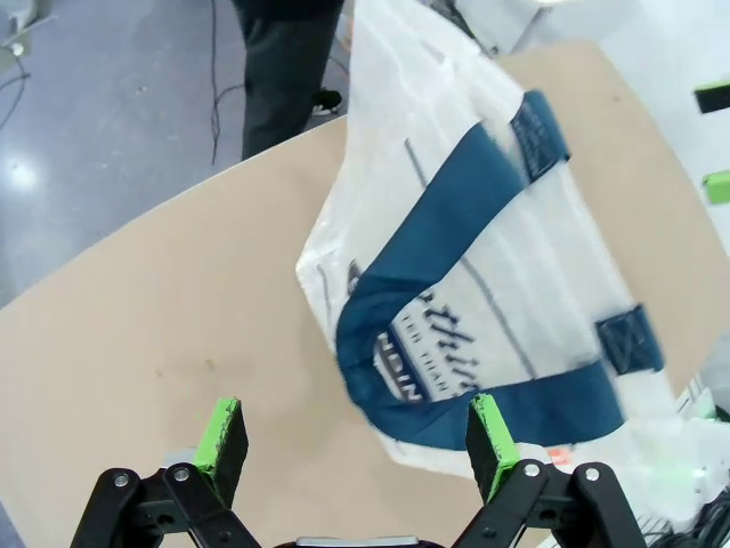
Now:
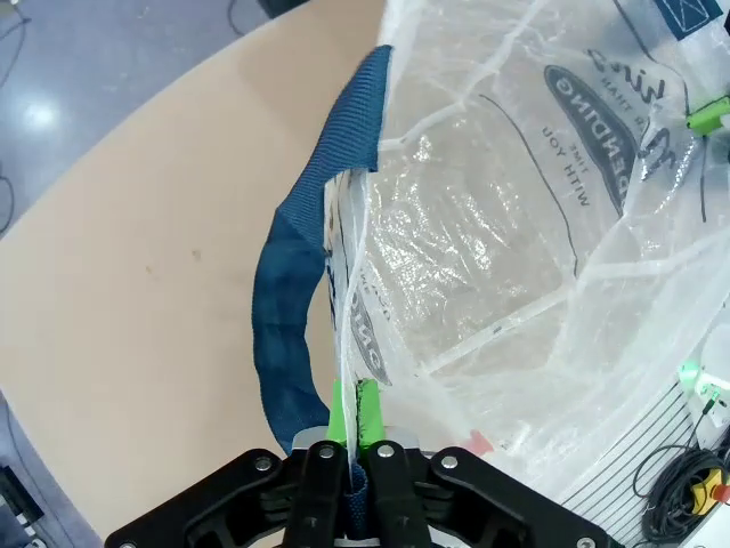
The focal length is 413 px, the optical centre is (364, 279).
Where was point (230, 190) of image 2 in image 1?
[247, 303]
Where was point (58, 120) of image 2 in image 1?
[46, 187]
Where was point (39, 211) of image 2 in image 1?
[42, 293]
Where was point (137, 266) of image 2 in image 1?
[146, 367]
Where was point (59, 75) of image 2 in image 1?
[52, 141]
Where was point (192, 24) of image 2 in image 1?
[187, 113]
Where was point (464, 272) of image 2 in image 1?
hidden
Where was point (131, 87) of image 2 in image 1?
[121, 168]
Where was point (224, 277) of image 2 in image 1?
[236, 389]
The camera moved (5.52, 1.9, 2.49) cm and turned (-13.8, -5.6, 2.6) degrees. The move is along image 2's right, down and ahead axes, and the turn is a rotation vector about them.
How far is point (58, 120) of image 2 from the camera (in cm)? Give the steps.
Match in image 1: (46, 187)
Lens distortion: too large to triangulate
Depth by eye ≈ 115.5 cm
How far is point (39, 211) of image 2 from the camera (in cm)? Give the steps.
Match in image 1: (42, 293)
Lens distortion: too large to triangulate
Depth by eye ≈ 39.5 cm
